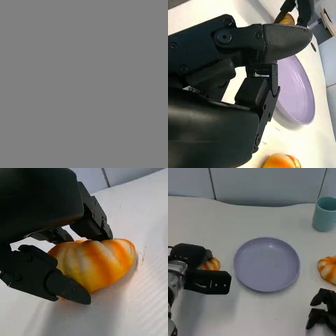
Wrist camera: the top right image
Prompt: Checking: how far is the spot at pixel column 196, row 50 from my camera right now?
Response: Approximately 6.6 cm.

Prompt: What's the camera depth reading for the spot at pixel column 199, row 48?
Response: Approximately 6.6 cm.

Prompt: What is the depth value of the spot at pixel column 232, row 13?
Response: Approximately 27.6 cm.

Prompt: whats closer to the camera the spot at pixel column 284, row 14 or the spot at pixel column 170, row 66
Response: The spot at pixel column 170, row 66.

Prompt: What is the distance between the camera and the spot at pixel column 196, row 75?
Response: Approximately 6.9 cm.

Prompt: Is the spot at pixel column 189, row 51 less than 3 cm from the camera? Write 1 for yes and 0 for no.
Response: 0

